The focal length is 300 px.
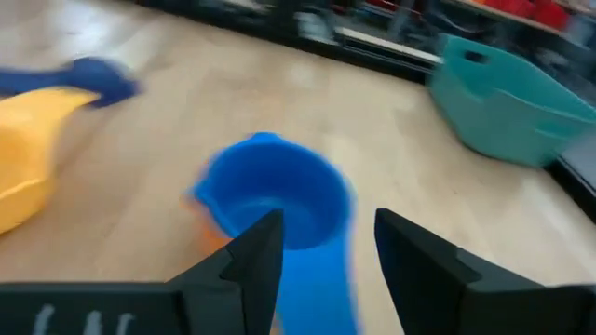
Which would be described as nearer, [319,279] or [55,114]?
[319,279]

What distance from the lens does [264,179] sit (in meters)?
0.192

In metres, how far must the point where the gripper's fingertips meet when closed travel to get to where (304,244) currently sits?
0.079

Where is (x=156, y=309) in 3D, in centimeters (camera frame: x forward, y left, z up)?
(3.6, 1.7, -1.7)

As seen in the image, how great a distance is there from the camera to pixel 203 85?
1.017ft

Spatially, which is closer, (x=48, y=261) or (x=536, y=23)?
(x=48, y=261)

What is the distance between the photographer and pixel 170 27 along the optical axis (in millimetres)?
389

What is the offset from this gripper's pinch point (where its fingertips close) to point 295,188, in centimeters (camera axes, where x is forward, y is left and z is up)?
(8.7, 1.3, 0.6)

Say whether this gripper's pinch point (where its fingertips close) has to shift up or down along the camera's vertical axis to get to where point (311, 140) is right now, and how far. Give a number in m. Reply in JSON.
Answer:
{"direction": "up", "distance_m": 0.047}

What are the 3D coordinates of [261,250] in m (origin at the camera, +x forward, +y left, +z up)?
(0.072, 0.009, -0.019)

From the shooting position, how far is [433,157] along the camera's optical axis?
1.082 feet

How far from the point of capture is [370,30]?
3140 mm

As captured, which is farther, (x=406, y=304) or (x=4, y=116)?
(x=4, y=116)

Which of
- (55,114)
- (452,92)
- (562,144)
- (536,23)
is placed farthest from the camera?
(536,23)

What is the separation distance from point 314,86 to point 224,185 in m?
0.242

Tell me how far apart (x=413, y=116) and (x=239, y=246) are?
1.202 feet

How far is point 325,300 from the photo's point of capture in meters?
0.127

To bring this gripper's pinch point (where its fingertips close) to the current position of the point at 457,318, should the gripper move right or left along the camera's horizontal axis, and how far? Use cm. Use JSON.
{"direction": "right", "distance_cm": 2.1}

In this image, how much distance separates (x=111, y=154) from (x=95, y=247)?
7.6 centimetres

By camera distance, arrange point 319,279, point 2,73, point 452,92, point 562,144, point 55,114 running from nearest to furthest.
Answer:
point 319,279 → point 55,114 → point 2,73 → point 562,144 → point 452,92

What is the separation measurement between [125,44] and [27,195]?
9.59 inches

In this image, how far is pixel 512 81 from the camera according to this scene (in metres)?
0.448

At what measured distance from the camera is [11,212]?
0.479 feet

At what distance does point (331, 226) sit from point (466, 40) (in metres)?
0.415

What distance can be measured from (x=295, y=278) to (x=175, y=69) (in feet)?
0.913

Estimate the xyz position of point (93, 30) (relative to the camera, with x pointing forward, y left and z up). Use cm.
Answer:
(33.3, 23.0, 15.6)

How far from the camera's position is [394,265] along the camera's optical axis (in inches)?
3.50
